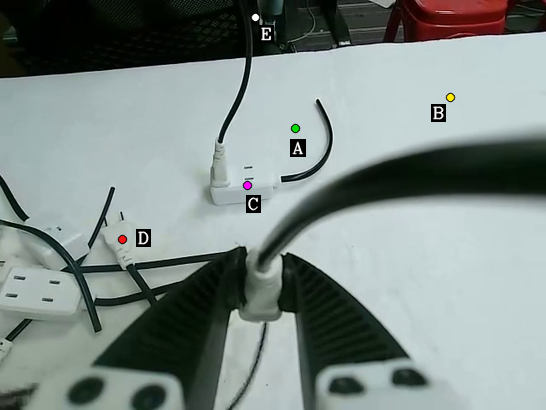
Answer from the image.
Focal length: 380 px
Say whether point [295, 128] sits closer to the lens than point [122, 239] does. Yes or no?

no

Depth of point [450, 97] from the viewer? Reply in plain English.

It's about 14.7 inches away.

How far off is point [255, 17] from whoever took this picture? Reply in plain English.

24.5 inches, roughly.

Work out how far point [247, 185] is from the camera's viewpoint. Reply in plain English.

Around 11.4 inches.

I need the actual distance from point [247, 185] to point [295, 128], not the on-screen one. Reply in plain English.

approx 3.7 inches

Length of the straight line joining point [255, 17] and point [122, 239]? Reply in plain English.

Roughly 18.7 inches in a straight line.

